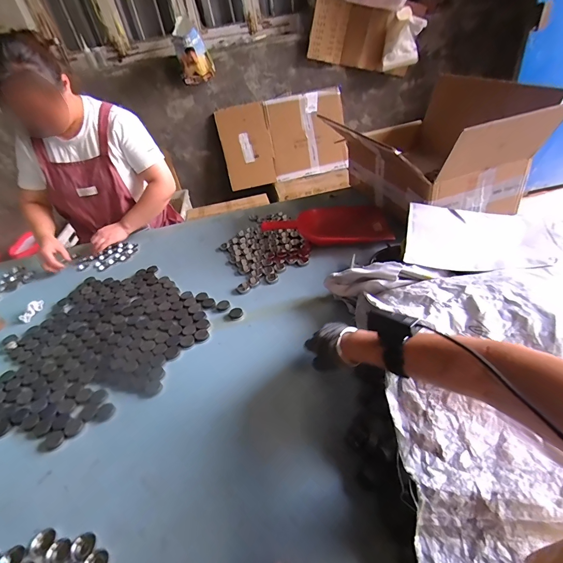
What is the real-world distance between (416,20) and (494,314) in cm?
202.8

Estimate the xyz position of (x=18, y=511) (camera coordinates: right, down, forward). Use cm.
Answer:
(-42.4, 37.0, 54.2)

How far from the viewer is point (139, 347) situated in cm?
78.5

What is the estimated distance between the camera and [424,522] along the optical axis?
0.411 meters

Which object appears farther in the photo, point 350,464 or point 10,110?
point 10,110

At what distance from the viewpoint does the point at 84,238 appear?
4.189 ft

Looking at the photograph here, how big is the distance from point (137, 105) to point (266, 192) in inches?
36.33

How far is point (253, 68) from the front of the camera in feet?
6.756

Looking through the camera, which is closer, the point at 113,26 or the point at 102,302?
the point at 102,302

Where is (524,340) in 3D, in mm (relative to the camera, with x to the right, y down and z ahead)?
(372, 91, 514)

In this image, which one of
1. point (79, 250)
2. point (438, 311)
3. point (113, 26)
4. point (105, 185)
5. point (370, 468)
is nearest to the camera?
point (370, 468)

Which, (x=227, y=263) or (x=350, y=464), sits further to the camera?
(x=227, y=263)

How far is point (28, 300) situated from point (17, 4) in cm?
174.7

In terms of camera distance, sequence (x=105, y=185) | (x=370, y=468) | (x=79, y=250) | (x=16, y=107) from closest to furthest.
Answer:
(x=370, y=468), (x=16, y=107), (x=105, y=185), (x=79, y=250)

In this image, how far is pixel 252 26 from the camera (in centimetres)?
199.5

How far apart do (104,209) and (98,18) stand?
1.423 meters

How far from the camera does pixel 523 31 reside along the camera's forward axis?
182.6cm

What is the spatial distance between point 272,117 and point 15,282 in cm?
171.7

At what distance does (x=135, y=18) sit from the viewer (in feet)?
6.279

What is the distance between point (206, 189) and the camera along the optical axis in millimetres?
2424

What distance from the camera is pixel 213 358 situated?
73.8cm

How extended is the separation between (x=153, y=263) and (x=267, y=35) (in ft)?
5.550

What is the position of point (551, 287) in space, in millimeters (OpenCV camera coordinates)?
(469, 11, 585)
